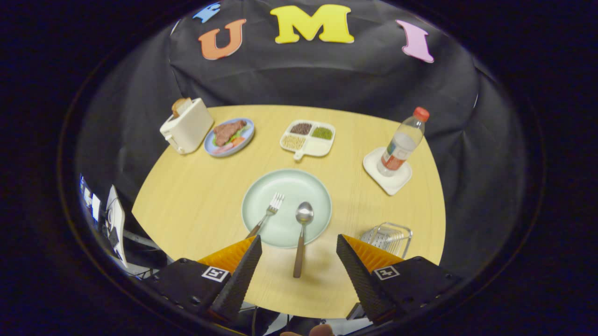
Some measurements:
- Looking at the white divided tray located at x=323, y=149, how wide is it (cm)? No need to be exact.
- ~16 centimeters.
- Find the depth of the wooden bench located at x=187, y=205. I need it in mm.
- ~328 millimeters.
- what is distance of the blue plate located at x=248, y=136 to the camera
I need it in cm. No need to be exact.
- ~45 centimeters.
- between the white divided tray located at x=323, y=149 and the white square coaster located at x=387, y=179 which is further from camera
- The white divided tray.
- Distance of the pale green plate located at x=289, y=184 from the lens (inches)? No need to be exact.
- ~14 inches.
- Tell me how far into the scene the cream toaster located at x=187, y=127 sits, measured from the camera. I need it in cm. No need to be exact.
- ~37 centimeters.
